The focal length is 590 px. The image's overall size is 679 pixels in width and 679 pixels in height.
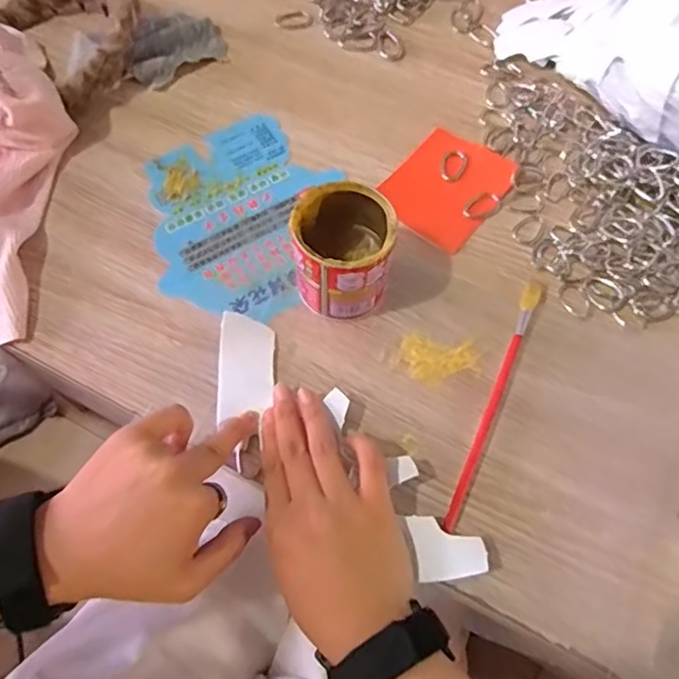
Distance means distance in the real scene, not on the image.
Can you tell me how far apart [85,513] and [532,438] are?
261mm

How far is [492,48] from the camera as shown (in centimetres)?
51.9

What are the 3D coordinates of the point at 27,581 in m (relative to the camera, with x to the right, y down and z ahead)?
(-0.148, 0.115, 0.276)

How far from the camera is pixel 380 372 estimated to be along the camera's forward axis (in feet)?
1.285

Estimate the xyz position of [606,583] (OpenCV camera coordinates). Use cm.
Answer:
(15.1, 13.8, 33.5)

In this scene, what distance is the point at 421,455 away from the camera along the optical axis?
367 mm

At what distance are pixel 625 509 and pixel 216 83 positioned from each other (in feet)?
1.479

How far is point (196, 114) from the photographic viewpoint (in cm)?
49.1

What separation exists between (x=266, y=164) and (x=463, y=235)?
0.537 feet

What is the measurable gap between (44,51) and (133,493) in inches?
17.85

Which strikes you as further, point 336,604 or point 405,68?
point 405,68

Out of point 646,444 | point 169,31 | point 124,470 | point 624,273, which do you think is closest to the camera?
point 124,470

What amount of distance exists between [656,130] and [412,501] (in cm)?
32.1

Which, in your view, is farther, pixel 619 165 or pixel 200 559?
pixel 619 165

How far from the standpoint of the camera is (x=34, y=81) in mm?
437

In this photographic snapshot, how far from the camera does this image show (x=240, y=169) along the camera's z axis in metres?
0.462

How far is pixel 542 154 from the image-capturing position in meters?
0.469

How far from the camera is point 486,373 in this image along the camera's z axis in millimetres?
390

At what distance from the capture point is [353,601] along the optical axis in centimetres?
30.5

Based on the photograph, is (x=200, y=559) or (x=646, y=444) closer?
(x=200, y=559)

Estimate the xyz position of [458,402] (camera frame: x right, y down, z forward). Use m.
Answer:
(0.077, 0.041, 0.380)

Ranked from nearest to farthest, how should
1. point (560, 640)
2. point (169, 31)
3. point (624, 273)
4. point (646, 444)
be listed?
point (560, 640) → point (646, 444) → point (624, 273) → point (169, 31)

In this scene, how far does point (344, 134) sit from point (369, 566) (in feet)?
1.090
